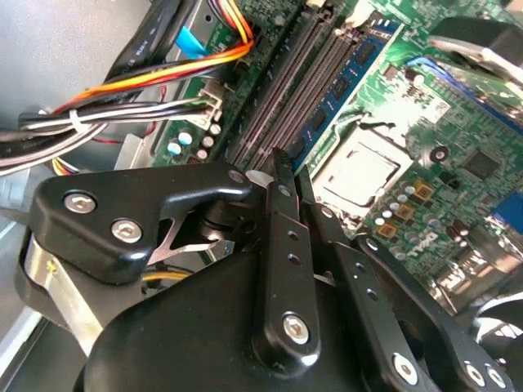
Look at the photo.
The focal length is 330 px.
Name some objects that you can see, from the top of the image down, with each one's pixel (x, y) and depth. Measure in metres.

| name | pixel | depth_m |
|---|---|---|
| blue cable | [185, 40] | 0.132 |
| black cable | [137, 52] | 0.121 |
| blue RAM stick | [367, 53] | 0.139 |
| black cable | [155, 59] | 0.127 |
| blue RAM stick | [425, 63] | 0.160 |
| multicolored wire bundle | [39, 138] | 0.135 |
| black cable | [21, 149] | 0.131 |
| green motherboard | [464, 161] | 0.205 |
| multicolored wire bundle | [60, 167] | 0.177 |
| black cable | [207, 260] | 0.239 |

